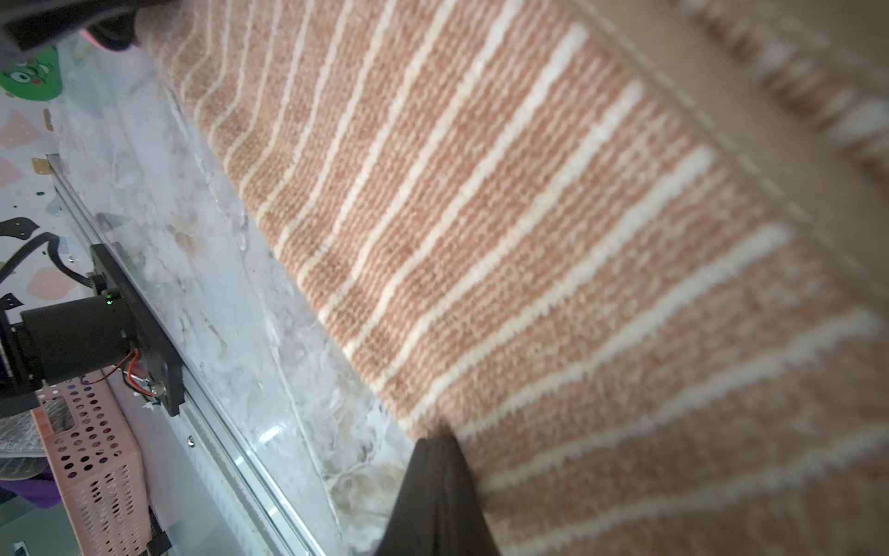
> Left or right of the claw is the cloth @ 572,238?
Right.
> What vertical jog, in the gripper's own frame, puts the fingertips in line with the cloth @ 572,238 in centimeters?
6.6 cm up.
